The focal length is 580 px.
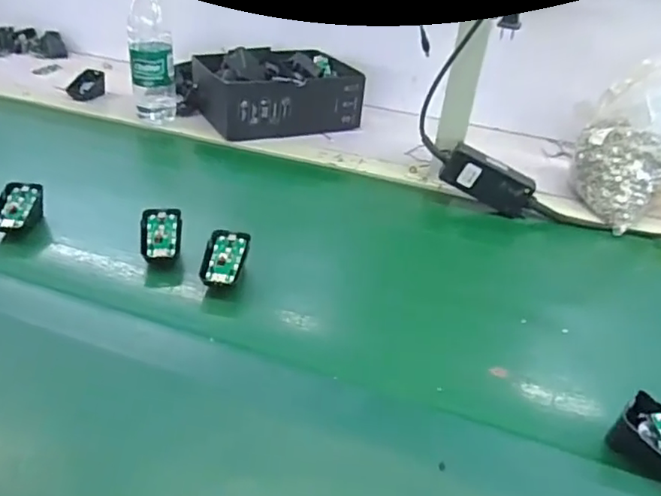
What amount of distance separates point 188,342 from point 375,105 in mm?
646

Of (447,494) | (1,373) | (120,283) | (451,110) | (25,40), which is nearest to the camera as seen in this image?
(447,494)

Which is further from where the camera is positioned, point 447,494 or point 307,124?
point 307,124

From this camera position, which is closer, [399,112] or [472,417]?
[472,417]

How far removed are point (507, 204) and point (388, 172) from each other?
0.172m

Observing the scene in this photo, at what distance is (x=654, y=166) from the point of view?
78.2 cm

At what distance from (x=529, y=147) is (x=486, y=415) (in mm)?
634

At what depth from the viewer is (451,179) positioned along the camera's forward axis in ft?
2.518

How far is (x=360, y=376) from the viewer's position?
20.14 inches

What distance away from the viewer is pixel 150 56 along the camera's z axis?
0.876m

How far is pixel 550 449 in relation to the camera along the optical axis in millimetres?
459

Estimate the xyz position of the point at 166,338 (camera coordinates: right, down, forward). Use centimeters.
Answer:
(-15.4, 8.5, 53.3)

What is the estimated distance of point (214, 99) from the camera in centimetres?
90.1

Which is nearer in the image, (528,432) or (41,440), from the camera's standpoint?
(41,440)

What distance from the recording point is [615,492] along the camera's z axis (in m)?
0.434

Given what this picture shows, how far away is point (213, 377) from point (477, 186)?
17.34 inches

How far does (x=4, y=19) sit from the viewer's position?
1.232 m

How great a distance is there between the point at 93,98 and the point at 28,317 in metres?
0.601

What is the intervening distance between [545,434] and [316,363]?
0.197 metres

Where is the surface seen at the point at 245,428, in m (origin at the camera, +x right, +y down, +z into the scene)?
(-0.069, 0.146, 0.463)

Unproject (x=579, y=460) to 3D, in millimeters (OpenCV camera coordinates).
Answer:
(190, 163, 455)

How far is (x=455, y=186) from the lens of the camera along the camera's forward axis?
78.8 centimetres

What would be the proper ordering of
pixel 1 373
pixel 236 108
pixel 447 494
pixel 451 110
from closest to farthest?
1. pixel 447 494
2. pixel 1 373
3. pixel 451 110
4. pixel 236 108
